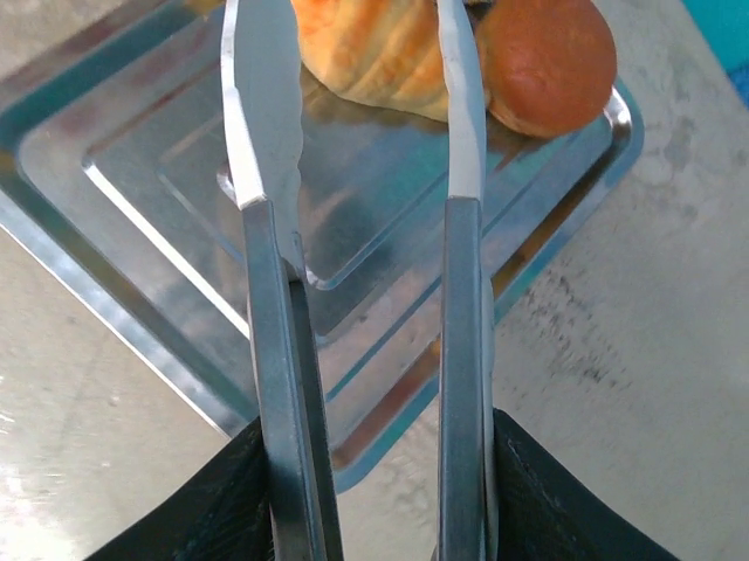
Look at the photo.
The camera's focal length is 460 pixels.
1. To retreat from the flat grey metal tray seen at [142, 199], should a gripper at the image's centre head left or right in the picture?
A) right
B) left
A) right
2. Placing cropped thumbnails of the round brown bun seen at [544, 64] and the ridged golden croissant seen at [369, 53] side by side in their original left-to-right order, which would be at the left end, the round brown bun seen at [544, 64] or the ridged golden croissant seen at [369, 53]?
A) the round brown bun
B) the ridged golden croissant
B) the ridged golden croissant
3. If x increases rightward in the image, is the image x of the round brown bun seen at [544, 64] minus the image x of the ridged golden croissant seen at [369, 53] negative or positive?
A) positive
B) negative
A) positive
